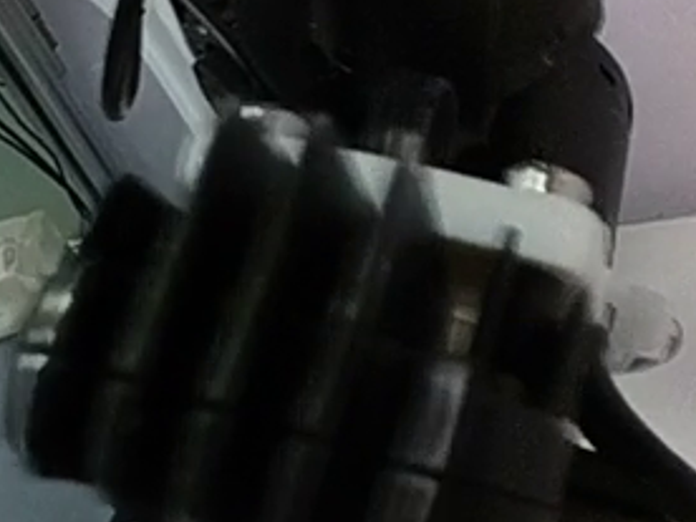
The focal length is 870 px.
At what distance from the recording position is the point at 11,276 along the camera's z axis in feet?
2.480

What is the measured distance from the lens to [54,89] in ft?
2.157

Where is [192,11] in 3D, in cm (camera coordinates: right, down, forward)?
(-4.2, -7.0, 23.4)

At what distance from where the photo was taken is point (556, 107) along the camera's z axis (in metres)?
0.151

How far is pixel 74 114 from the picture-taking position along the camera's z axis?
2.225 feet

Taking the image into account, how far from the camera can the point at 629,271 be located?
0.590 metres

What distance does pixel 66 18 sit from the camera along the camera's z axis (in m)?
0.631

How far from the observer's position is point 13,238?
770 millimetres

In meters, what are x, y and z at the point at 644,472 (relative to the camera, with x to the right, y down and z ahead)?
(0.041, 0.028, 0.111)

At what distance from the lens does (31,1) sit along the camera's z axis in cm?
62.2

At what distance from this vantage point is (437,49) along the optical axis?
138 mm
